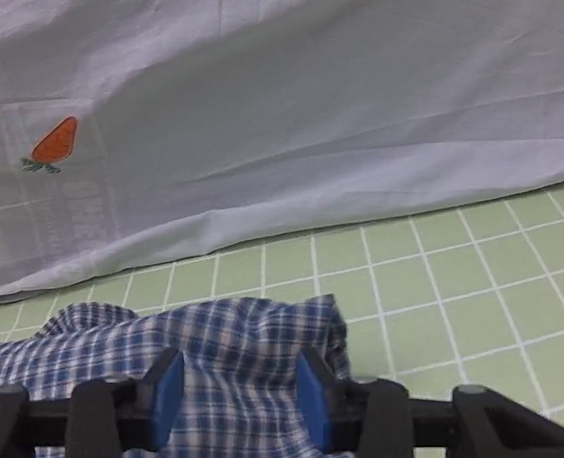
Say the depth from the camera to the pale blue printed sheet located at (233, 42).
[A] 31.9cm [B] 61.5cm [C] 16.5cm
[A] 31.9cm
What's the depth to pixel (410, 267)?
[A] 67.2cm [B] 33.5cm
[B] 33.5cm
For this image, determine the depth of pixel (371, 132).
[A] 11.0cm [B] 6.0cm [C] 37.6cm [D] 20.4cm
[C] 37.6cm
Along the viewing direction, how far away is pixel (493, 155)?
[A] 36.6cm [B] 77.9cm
[A] 36.6cm
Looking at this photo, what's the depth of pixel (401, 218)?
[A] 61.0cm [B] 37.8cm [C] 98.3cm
[B] 37.8cm
